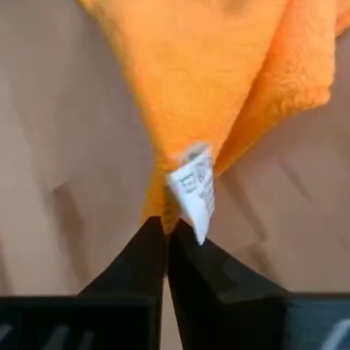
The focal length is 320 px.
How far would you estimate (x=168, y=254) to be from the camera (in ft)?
0.291

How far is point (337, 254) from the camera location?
0.361ft

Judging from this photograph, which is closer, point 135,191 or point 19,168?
point 135,191

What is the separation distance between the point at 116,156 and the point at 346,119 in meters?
0.091

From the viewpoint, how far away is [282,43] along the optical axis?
0.368ft

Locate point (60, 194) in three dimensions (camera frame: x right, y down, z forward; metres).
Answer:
(-0.058, 0.010, 0.152)

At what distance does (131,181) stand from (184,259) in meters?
0.068

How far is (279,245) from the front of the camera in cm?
11.6

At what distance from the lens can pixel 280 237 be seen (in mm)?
116

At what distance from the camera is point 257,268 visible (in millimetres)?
117

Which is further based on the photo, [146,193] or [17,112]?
[17,112]

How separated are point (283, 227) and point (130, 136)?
73 mm

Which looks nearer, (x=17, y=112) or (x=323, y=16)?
(x=323, y=16)

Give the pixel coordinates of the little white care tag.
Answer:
(194, 197)

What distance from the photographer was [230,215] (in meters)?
0.123

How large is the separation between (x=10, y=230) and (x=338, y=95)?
6.38 inches

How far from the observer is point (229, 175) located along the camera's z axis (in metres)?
0.125

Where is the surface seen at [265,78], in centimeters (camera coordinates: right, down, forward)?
(3.1, -3.4, 11.4)
